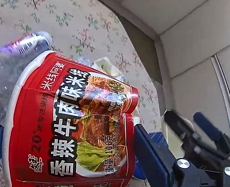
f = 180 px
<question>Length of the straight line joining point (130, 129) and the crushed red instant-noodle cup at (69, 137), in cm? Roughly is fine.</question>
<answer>4</answer>
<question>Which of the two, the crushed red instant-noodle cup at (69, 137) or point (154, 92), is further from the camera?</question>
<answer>point (154, 92)</answer>
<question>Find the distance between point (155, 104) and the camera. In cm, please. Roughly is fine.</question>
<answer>49</answer>
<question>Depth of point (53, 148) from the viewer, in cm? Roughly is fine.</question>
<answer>9</answer>
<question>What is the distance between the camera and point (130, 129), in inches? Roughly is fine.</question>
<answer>5</answer>
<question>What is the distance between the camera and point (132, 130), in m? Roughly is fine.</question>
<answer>0.12</answer>
